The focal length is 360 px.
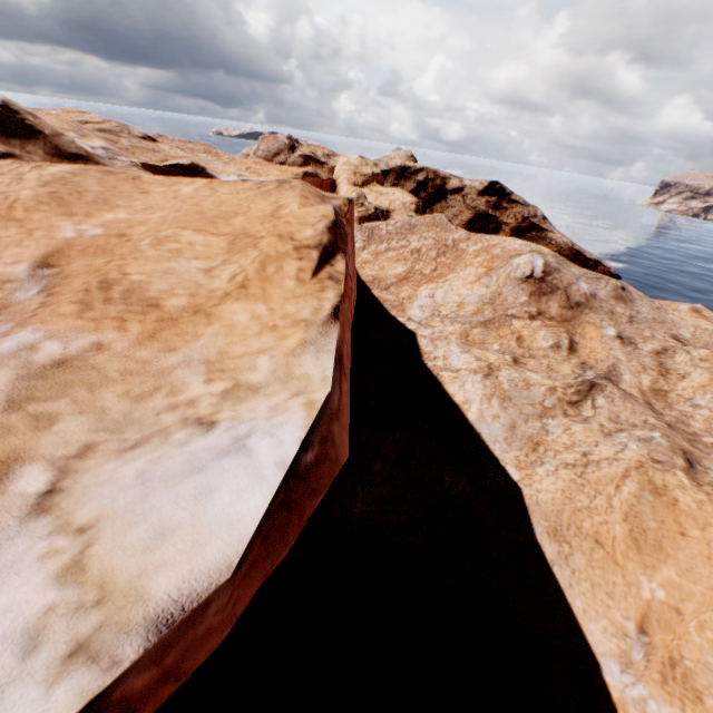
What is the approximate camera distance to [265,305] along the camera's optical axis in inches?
195

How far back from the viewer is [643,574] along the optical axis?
9.67 m

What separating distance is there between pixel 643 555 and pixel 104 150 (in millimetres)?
34789

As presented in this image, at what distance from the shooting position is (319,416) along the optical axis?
3.63 m

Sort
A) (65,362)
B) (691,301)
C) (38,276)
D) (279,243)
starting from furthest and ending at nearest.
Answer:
(691,301) → (279,243) → (38,276) → (65,362)

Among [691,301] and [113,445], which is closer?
[113,445]

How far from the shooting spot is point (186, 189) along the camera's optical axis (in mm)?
7797

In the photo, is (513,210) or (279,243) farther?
(513,210)

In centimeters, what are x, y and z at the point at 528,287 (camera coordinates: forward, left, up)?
(1906, -920, 366)

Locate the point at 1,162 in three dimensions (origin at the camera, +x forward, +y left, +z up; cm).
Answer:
(1445, 1438, 788)

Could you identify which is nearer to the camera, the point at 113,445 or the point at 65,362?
the point at 113,445

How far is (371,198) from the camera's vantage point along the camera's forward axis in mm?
37281

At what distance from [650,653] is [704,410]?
10.2 metres

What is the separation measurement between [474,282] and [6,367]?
70.1 feet

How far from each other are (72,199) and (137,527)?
6.86 meters

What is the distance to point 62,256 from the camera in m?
5.12

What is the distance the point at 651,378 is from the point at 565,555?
10.2 m

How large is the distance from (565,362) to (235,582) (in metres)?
17.7

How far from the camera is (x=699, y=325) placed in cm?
1870

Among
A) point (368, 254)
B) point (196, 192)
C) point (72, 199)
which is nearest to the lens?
point (72, 199)

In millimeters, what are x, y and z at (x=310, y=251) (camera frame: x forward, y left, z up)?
(5984, 776, 1767)

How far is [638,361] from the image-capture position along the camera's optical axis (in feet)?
54.3

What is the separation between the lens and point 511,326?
1886 centimetres
